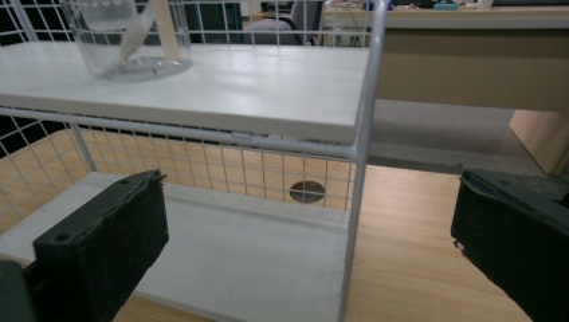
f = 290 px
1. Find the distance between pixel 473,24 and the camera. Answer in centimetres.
Approx. 119.9 centimetres.
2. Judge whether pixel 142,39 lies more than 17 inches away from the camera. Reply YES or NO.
NO.
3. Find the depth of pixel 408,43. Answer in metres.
Approx. 1.339 metres.
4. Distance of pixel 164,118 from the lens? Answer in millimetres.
Approx. 166 millimetres.
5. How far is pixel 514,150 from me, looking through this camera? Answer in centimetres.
Approx. 179.1 centimetres.
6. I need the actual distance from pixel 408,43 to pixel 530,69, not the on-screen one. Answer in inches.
Approx. 20.7 inches.
